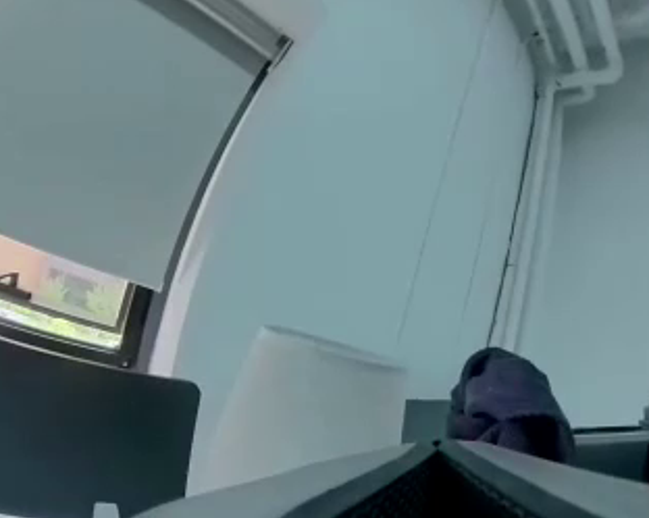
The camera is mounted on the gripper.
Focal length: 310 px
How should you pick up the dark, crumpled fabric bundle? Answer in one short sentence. Pinch a fold of the fabric firmly and lift it slowly.
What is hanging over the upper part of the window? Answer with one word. Blind
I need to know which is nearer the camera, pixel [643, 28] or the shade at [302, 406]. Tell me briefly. Closer: the shade at [302, 406]
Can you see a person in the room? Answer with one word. No
